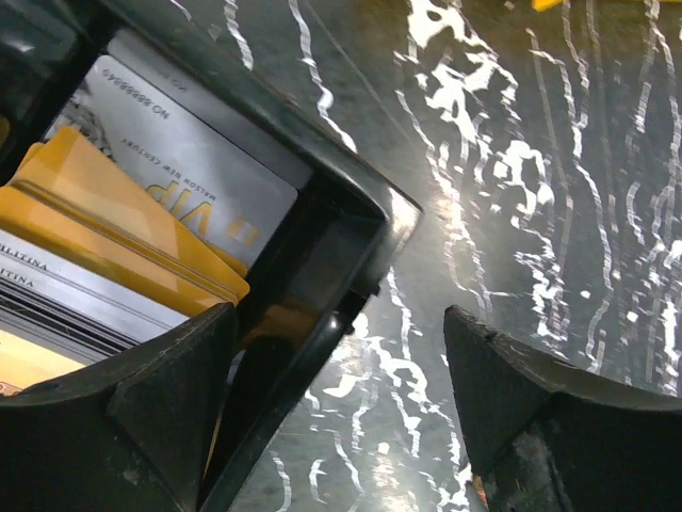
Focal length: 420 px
How far back from the lens is the spot at pixel <287, 206>?
172 millimetres
Could you estimate how far the credit cards at pixel <117, 212> is from the camera?
138 millimetres
Checking: how far is the spot at pixel <287, 206> from the credit cards at pixel <117, 212>?
63 millimetres
depth from camera for the spot at pixel <575, 436>
65 millimetres
Of the spot at pixel <611, 470> and the spot at pixel <168, 132>, is the latter farther from the camera? Reply YES or NO.
YES
Is the spot at pixel <450, 142> less than 100 millimetres from the camera? Reply YES or NO.
NO
Along the viewing direction, how far away is the spot at pixel <593, 406>?
61 millimetres
Find the distance between the spot at pixel <198, 462> and the camera.
111 millimetres
